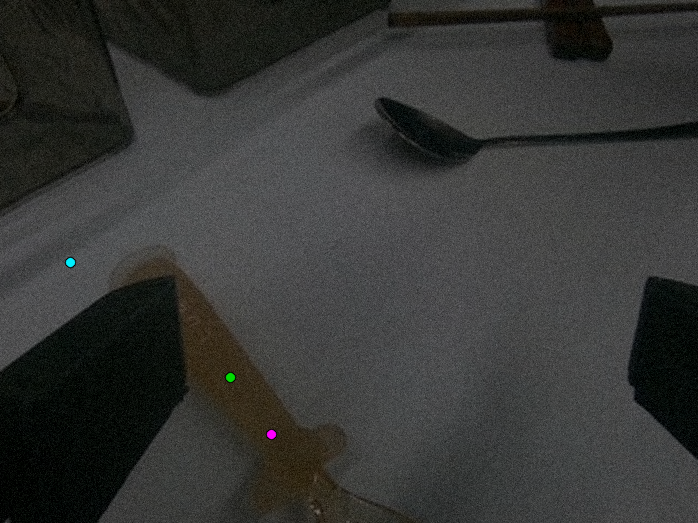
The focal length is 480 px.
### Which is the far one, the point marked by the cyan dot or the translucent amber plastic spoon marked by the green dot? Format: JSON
{"answer": "point marked by the cyan dot"}

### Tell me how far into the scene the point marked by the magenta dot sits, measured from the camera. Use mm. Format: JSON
{"answer_mm": 117}

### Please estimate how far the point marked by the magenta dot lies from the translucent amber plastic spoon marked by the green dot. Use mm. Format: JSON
{"answer_mm": 19}

